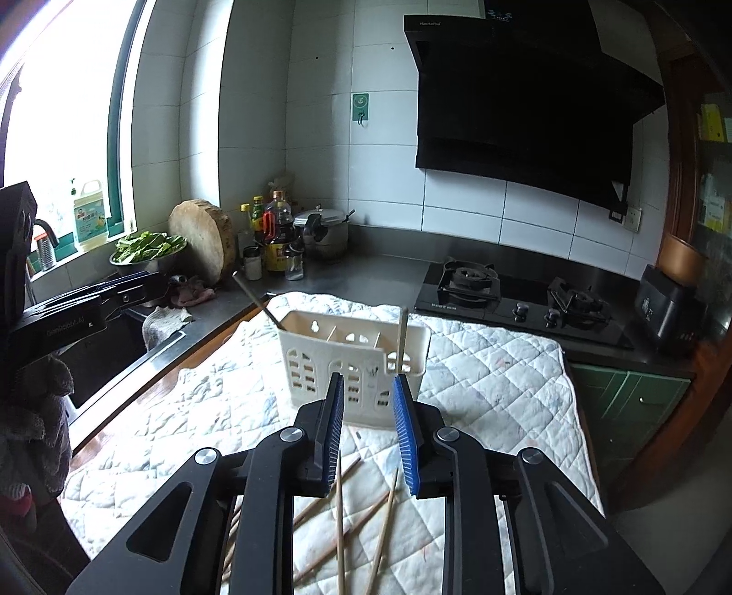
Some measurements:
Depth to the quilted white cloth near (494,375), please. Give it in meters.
Around 0.495 m
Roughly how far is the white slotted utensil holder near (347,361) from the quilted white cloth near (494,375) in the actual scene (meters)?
Around 0.319 m
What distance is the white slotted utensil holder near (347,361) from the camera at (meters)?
Around 0.341 m
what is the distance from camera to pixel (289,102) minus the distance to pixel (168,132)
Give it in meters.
Around 0.282 m
